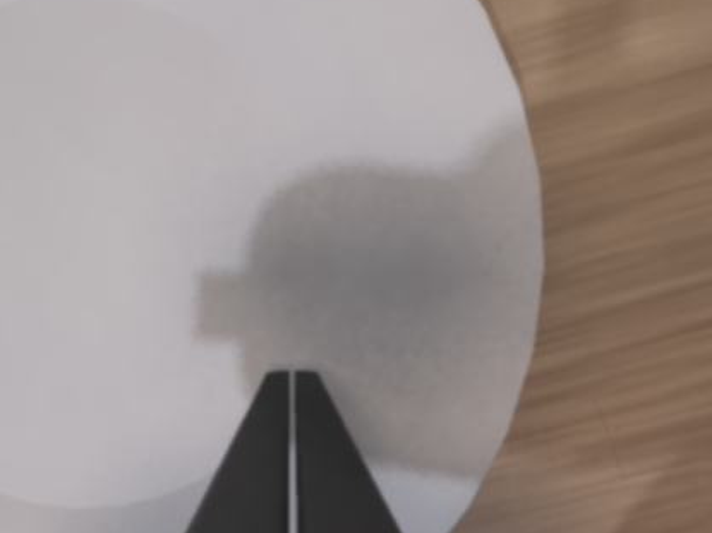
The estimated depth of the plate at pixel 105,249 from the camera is 0.176 meters.
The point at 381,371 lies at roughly 0.173 meters from the camera.
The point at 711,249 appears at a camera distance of 0.184 meters.
